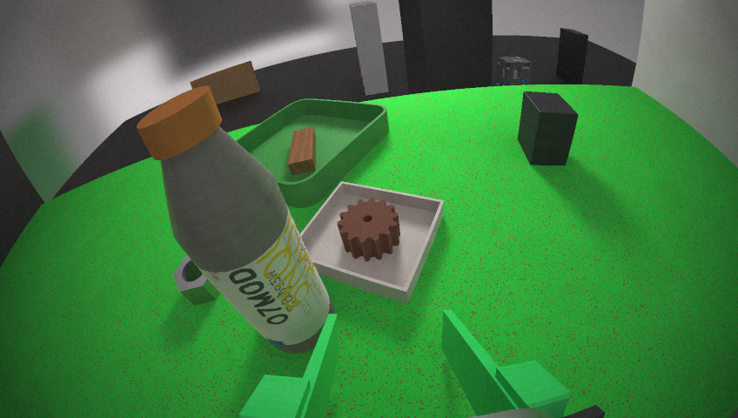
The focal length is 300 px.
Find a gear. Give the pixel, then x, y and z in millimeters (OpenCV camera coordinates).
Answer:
(371, 232), at (1, 16, 199)

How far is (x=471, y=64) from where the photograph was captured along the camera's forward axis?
1235 mm

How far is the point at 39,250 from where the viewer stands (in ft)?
0.991

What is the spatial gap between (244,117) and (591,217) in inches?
112.16

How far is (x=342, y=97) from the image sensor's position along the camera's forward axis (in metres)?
2.467

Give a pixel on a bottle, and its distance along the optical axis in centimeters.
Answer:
[236, 222], 9.8 centimeters

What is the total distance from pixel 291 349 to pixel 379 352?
53 mm

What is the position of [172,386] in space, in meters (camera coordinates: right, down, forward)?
(-0.137, 0.124, 0.150)

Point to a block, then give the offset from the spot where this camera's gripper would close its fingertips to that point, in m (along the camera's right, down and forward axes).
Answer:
(303, 151), offset (-0.082, -0.129, 0.154)

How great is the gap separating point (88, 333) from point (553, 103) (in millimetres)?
512

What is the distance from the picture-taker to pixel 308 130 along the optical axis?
345mm

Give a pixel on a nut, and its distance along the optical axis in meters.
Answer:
(195, 288), 0.189 meters

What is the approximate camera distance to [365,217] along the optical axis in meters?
0.213

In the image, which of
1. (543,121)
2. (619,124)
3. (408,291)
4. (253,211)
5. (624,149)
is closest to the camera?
(253,211)

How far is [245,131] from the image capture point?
0.424 metres

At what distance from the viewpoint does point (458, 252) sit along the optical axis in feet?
0.675

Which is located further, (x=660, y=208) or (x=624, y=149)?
(x=624, y=149)

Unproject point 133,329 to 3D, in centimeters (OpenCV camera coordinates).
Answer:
(-20.4, 10.4, 18.5)

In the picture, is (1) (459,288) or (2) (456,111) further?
(2) (456,111)

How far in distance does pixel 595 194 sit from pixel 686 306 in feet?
0.445

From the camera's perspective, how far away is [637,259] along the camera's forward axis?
0.540 ft

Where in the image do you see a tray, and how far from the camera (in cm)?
(390,265), 20.4 cm
